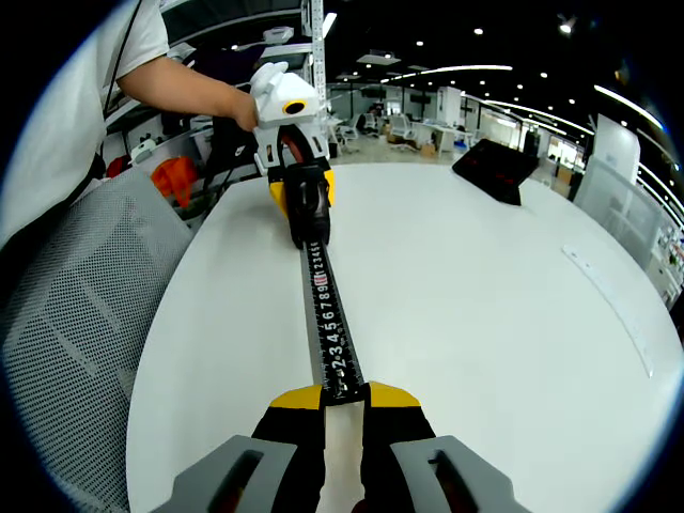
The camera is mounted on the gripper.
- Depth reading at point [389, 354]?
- 14.9 cm
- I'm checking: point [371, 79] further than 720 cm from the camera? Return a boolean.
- false
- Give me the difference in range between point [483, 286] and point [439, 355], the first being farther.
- 5.2 cm
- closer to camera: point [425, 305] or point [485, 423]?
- point [485, 423]
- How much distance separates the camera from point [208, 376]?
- 12.9 cm
